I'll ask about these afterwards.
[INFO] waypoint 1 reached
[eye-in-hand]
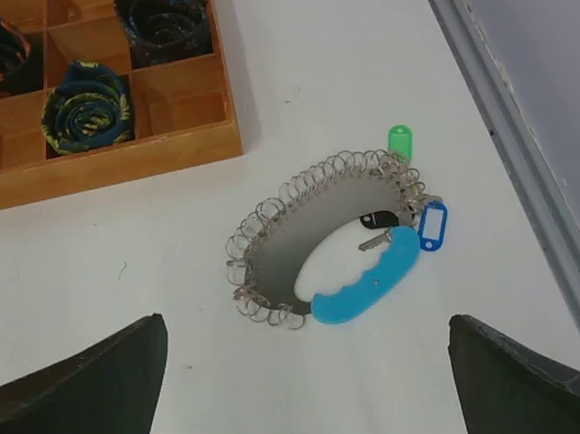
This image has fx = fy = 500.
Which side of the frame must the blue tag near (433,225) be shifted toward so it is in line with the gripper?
Left.
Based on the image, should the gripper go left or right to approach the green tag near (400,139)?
Right.
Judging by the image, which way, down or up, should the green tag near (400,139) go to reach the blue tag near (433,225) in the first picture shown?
Down.
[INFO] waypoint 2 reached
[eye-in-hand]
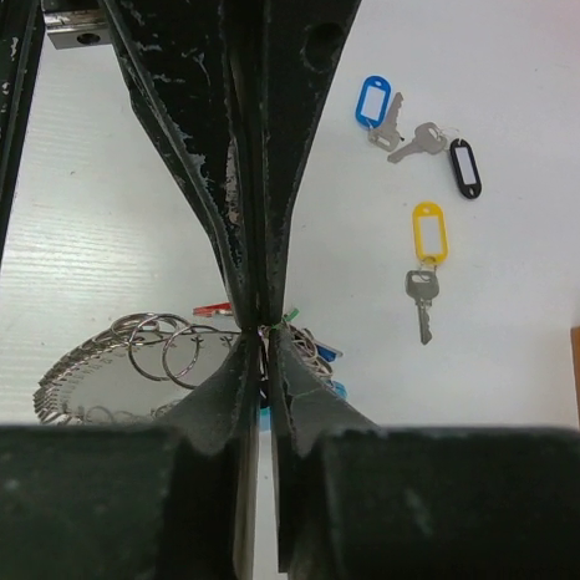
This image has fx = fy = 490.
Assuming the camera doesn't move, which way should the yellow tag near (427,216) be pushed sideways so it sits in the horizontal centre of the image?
Left.
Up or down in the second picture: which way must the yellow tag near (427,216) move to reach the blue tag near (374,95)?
Up.
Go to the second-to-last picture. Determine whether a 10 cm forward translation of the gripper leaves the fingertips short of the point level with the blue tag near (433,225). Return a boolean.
True
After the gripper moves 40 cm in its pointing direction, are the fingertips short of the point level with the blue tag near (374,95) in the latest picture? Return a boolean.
False
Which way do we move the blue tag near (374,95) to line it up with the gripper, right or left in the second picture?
Left.
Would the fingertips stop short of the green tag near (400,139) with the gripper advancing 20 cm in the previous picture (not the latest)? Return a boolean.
True
